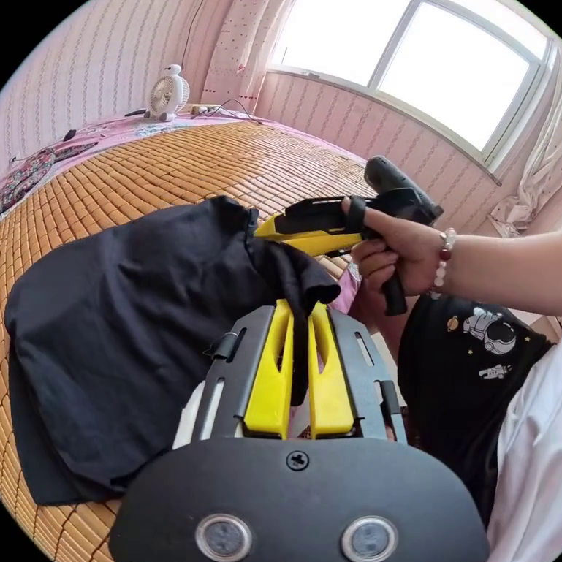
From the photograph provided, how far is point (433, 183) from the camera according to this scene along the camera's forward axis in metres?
1.24

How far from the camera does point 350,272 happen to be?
358 millimetres

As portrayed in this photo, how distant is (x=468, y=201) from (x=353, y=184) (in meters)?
1.34

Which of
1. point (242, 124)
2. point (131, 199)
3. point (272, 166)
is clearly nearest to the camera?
point (131, 199)

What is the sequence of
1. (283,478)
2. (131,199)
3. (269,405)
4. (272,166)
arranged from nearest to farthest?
(283,478)
(269,405)
(131,199)
(272,166)

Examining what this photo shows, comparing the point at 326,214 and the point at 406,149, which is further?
the point at 406,149

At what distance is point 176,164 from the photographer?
48.4 cm

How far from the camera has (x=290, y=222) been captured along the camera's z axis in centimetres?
19.9

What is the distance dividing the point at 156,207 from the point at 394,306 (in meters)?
0.43

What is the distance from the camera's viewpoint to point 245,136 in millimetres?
758

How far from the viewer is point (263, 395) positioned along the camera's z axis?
0.07 meters

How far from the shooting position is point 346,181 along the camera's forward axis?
631 millimetres

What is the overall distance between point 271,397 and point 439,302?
0.29 meters

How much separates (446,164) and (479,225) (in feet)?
1.87

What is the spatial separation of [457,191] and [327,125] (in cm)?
116.8

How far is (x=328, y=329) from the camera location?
96mm

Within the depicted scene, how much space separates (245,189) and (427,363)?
474 millimetres

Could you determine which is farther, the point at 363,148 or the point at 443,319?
the point at 363,148

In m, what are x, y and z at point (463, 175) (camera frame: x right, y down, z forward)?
(1.345, -0.852, 1.060)

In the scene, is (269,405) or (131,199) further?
(131,199)

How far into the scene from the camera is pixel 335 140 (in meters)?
1.47

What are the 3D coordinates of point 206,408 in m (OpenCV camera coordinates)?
(-0.027, 0.043, 0.062)

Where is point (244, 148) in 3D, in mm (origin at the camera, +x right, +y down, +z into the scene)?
(-137, -462, 644)
